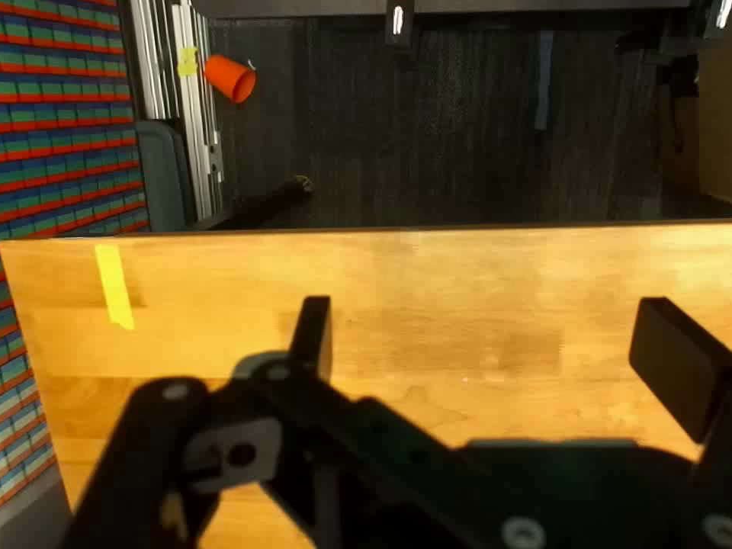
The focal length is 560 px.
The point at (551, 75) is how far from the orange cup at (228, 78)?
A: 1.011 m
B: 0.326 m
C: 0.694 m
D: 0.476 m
C
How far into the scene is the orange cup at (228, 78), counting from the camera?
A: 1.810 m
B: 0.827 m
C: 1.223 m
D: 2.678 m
C
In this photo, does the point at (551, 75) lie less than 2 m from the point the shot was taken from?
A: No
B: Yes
B
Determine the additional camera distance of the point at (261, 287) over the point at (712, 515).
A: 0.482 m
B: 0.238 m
A
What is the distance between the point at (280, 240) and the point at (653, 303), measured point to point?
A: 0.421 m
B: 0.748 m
A
